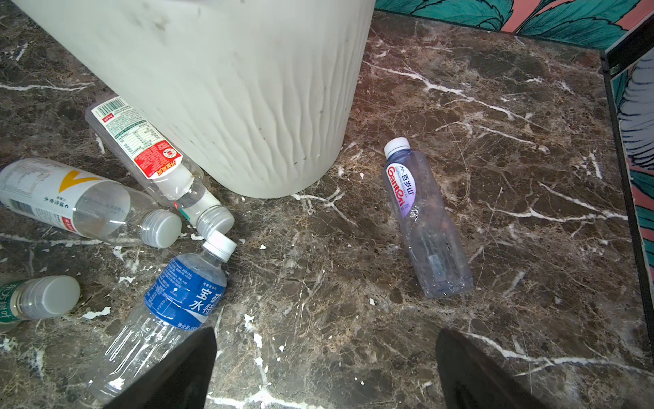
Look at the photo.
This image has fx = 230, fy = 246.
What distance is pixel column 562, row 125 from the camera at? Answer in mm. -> The camera sees pixel column 562, row 125 at a depth of 352 mm.
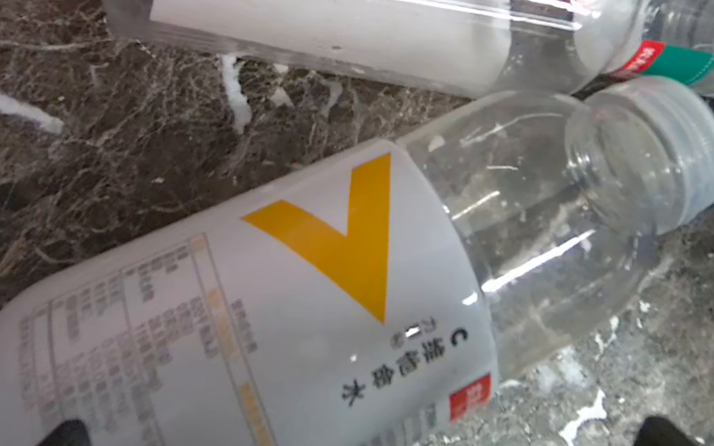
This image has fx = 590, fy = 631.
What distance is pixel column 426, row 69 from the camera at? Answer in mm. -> The camera sees pixel column 426, row 69 at a depth of 160 mm.
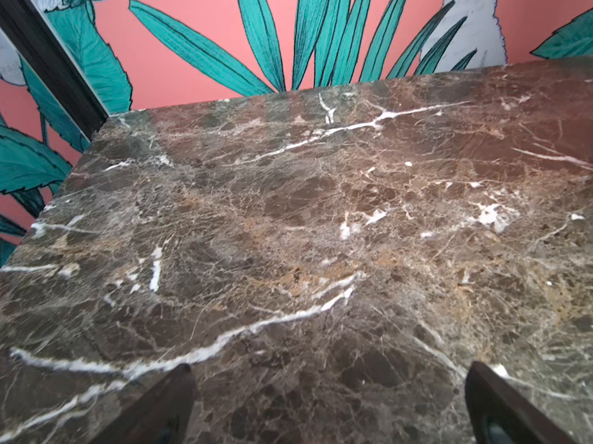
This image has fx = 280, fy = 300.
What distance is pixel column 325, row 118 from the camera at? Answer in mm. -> The camera sees pixel column 325, row 118 at a depth of 328 mm.
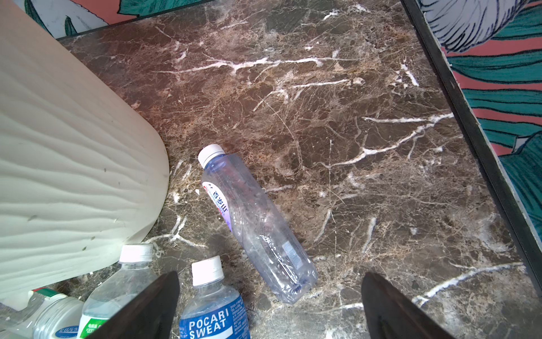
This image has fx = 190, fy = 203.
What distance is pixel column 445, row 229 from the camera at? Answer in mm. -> The camera sees pixel column 445, row 229 at a depth of 222 mm.
